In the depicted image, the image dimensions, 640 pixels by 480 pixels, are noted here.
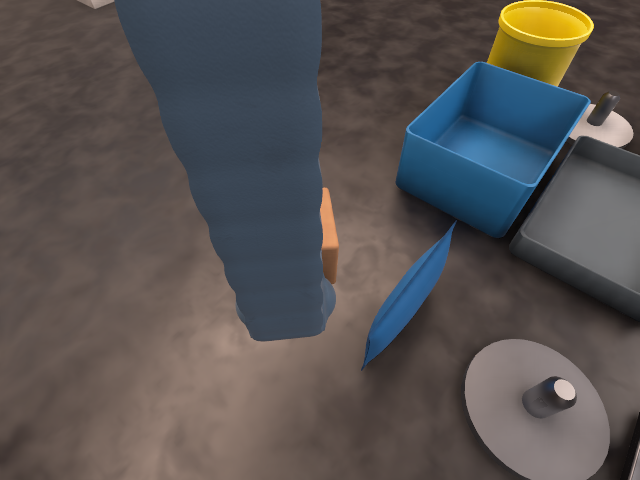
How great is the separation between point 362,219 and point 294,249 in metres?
0.32

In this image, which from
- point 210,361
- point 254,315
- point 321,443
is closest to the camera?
point 254,315

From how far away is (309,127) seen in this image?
80 millimetres

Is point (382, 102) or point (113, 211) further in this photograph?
point (382, 102)

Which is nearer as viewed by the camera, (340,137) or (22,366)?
(22,366)

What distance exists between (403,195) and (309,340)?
214mm

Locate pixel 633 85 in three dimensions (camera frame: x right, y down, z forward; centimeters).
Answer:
(49.1, -24.2, 57.6)

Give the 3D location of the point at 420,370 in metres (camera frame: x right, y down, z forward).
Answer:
(0.089, 0.116, 0.327)

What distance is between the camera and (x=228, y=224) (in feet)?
0.34

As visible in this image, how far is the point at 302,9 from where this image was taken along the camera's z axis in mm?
61

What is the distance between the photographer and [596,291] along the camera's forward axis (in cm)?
35.4

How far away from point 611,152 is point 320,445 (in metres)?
0.47

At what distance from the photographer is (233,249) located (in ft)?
0.37

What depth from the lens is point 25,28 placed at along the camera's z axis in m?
0.73

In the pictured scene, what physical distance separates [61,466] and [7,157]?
16.87 inches

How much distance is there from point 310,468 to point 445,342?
0.521ft

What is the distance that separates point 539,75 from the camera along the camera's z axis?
0.46 m

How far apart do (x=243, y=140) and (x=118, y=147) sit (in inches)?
20.42

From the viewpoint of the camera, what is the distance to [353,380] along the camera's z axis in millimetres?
323

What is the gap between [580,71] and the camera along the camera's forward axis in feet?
1.98

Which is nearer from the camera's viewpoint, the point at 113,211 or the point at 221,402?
the point at 221,402

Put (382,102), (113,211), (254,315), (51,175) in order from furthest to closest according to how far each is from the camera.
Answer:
(382,102), (51,175), (113,211), (254,315)

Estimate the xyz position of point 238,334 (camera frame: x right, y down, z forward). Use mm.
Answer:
(-78, 90, 350)
